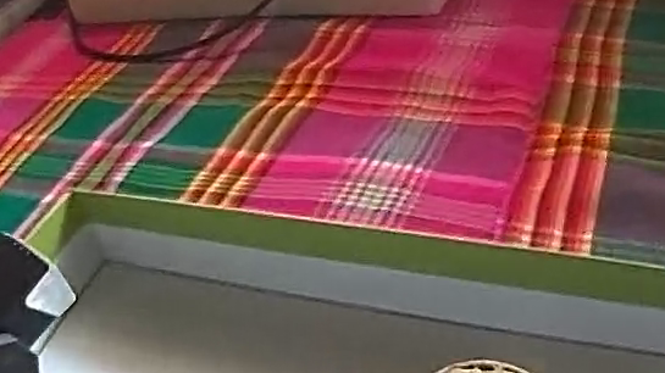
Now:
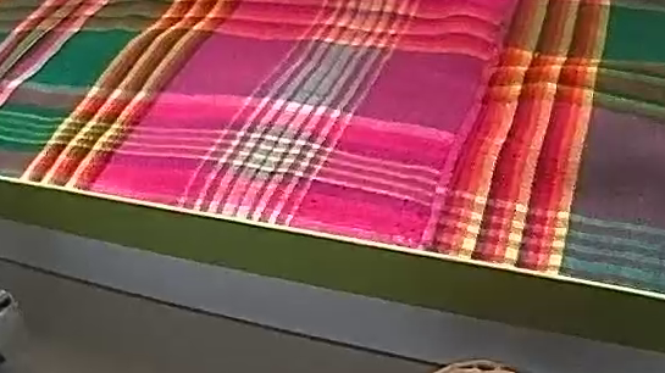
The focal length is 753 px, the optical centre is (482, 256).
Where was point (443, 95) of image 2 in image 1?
[497, 156]
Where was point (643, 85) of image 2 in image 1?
[645, 146]
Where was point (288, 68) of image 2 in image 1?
[378, 137]
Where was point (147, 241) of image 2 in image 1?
[301, 247]
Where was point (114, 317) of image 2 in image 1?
[264, 308]
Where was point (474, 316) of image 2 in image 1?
[531, 288]
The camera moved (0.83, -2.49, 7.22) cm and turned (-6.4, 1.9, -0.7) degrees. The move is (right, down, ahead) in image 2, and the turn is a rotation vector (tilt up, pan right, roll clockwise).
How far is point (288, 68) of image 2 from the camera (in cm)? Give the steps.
Match in image 1: (378, 137)
Lens distortion: too large to triangulate
Depth by eye ≈ 22.0 cm
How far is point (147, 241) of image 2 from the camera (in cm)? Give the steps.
Match in image 1: (301, 247)
Lens distortion: too large to triangulate
Depth by eye ≈ 14.5 cm
